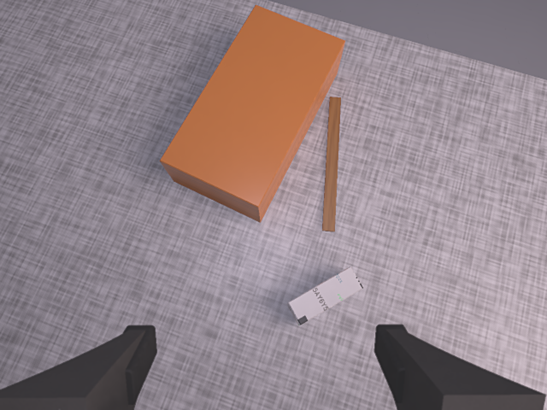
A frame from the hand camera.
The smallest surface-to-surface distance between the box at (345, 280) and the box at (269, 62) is 3.3 in.
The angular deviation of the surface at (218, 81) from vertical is 90 deg.
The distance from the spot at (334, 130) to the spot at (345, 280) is 6.6 in.
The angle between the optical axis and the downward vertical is 17 deg.
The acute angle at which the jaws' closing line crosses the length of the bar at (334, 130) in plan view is 85 deg.
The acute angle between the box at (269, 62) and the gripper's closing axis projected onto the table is 64 deg.
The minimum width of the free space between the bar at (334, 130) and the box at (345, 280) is 1.6 in.
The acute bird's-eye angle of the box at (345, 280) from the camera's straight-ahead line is 61 deg.
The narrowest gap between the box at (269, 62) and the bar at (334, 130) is 0.2 in.
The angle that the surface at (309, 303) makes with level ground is 0 deg.
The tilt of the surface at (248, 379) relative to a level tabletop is 0 deg.
